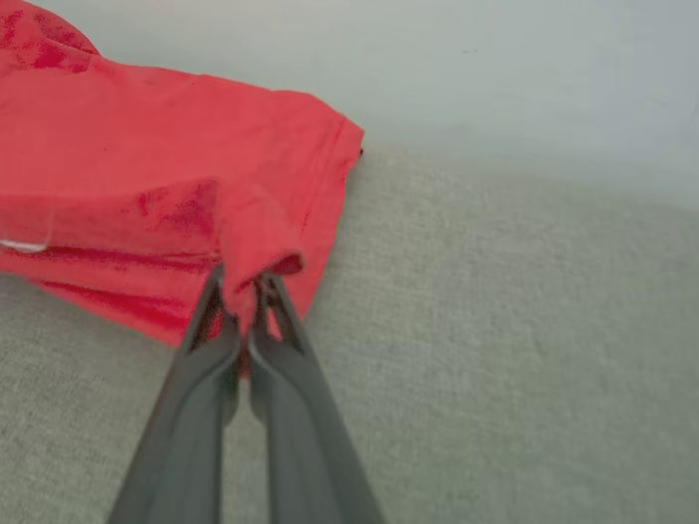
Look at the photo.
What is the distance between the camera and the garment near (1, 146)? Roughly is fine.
19 centimetres.
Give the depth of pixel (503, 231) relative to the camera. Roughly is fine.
26 centimetres.
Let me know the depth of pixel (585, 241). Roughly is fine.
27 centimetres.
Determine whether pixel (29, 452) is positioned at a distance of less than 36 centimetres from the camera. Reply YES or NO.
YES.
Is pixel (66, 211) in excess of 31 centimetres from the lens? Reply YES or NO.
NO.
